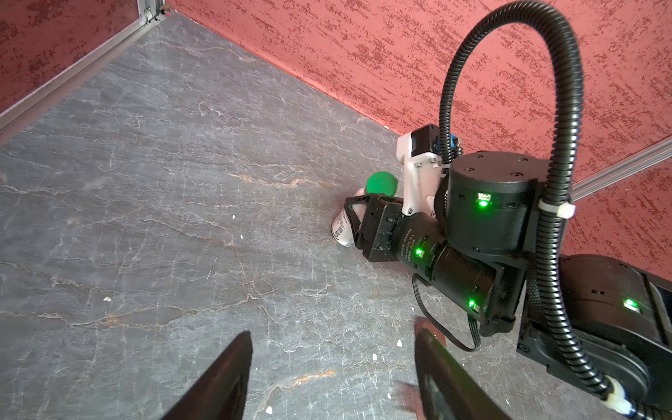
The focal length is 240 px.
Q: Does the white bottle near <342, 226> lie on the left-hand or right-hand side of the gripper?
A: right
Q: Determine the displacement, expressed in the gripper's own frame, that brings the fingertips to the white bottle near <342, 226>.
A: 1.7 cm to the right, 9.2 cm down, 24.0 cm forward
